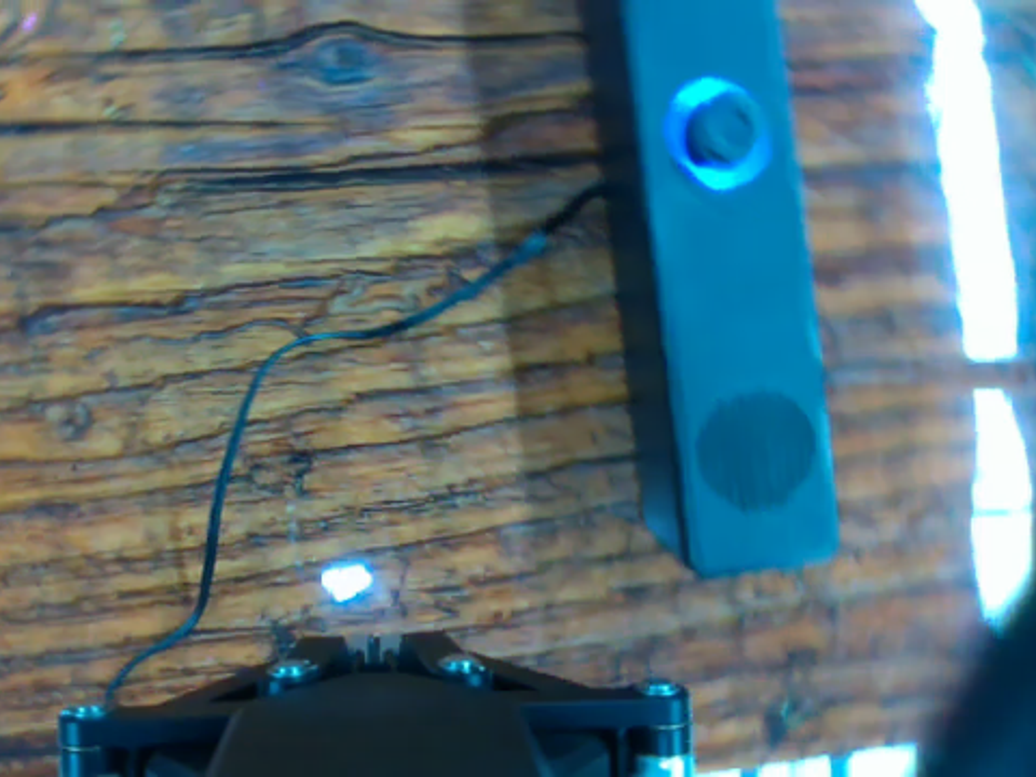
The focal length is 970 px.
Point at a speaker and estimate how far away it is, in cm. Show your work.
Position in the image: (687, 65)
Edges: (621, 292), (811, 268)
Span in pixels = √((811 - 621)² + (292 - 268)²) = 192 px
Actual span ≈ 7.0 cm
Distance = focal length × actual span / span in pixels = 970 × 7.0 / 192 = 35.4 cm
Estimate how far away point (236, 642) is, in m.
0.420
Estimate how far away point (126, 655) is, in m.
0.419
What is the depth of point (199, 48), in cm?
40.3
